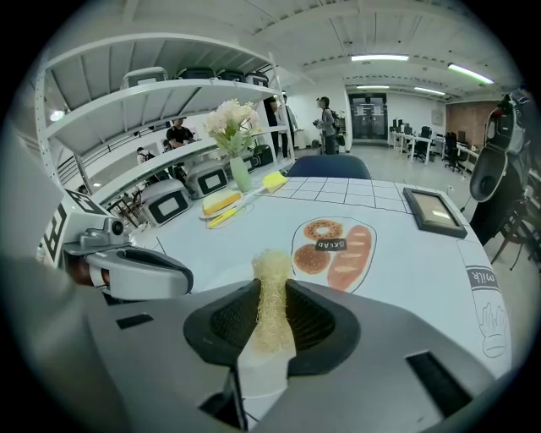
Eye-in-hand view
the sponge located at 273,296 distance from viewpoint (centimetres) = 10
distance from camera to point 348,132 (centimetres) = 351
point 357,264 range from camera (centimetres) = 15
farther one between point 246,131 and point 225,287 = point 246,131
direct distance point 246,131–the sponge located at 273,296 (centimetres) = 40
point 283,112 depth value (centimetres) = 124
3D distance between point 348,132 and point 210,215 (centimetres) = 511
